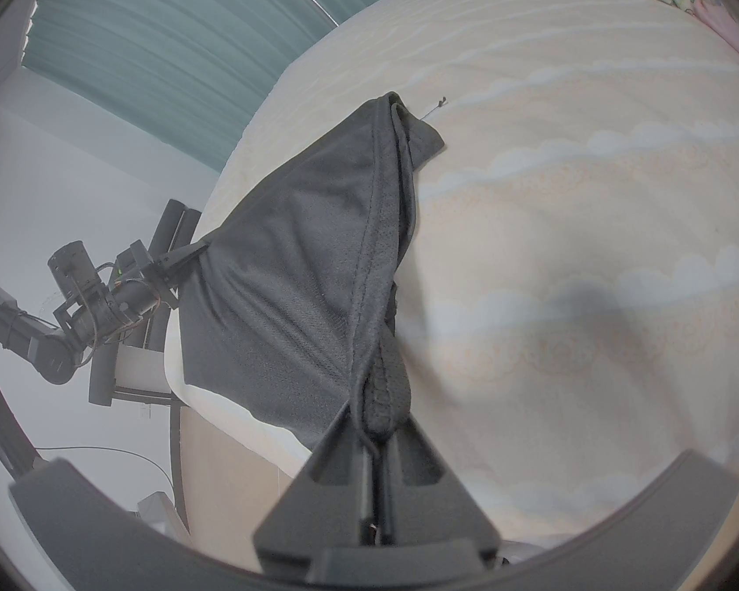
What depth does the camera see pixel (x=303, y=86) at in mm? Around 372 mm.
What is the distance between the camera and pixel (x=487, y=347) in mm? Maybe 83 mm.
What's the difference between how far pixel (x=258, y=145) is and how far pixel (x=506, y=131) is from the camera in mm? 291 mm, approximately.
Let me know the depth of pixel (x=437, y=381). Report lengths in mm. Looks like 91 mm.
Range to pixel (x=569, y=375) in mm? It's about 63 mm away.
